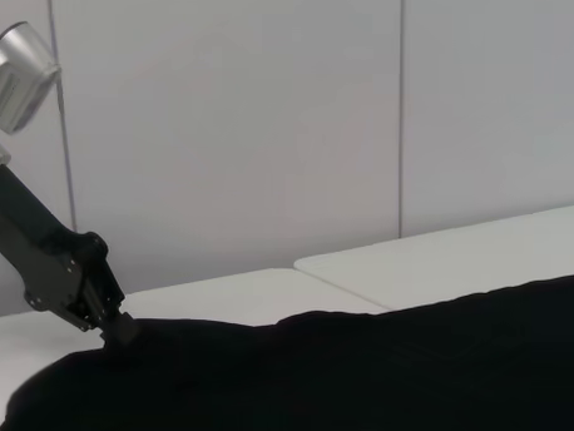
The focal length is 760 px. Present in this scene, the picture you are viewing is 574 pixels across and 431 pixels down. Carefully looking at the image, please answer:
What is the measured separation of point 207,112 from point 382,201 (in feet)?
0.845

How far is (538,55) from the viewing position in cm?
101.8

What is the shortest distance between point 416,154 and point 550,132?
0.749ft

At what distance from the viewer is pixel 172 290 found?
2.483 ft

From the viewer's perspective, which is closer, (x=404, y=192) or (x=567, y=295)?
(x=567, y=295)

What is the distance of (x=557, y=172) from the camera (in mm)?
1078

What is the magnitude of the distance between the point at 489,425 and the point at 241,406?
0.154 metres

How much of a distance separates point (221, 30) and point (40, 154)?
22.6cm

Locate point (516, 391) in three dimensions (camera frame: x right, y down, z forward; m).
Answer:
(0.153, 0.117, 0.502)

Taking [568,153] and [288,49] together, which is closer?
[288,49]

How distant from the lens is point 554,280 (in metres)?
0.748

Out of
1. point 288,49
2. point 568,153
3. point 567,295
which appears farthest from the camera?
point 568,153

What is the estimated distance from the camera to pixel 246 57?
828 mm

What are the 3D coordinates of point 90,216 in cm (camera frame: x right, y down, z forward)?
(-20.1, 0.1, 78.3)

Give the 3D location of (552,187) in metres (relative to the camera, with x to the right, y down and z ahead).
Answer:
(0.376, -0.040, 1.078)

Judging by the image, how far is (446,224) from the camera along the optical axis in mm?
998

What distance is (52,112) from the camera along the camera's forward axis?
75.0 cm

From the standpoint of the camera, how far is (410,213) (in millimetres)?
969

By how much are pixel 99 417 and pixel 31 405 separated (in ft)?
0.171

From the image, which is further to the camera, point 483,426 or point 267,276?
point 267,276

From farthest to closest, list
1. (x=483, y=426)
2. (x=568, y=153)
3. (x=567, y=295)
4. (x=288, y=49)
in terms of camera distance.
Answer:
1. (x=568, y=153)
2. (x=288, y=49)
3. (x=567, y=295)
4. (x=483, y=426)

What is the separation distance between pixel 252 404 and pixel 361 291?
0.271m

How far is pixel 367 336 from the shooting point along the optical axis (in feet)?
1.970
